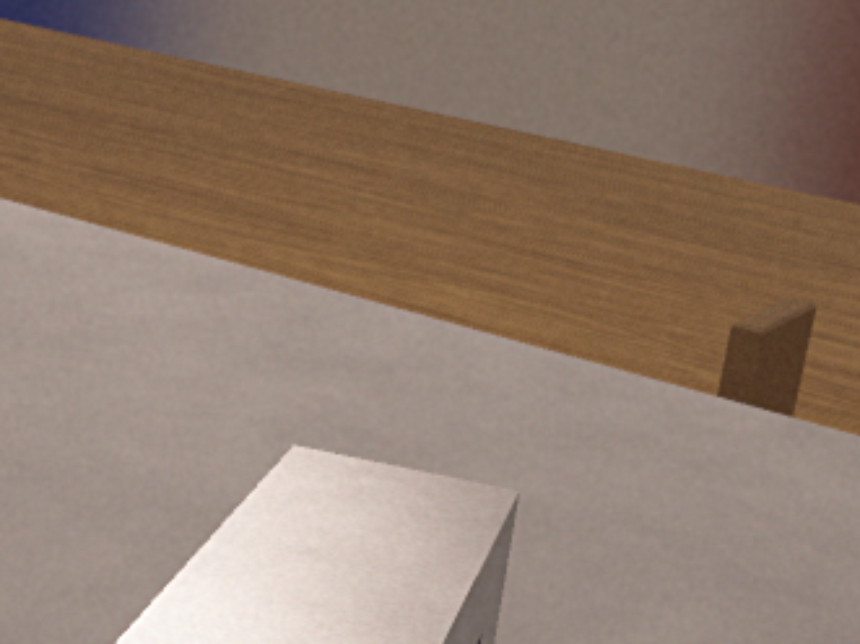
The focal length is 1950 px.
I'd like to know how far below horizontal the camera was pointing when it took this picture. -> About 16°.
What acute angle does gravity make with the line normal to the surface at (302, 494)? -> About 0°.
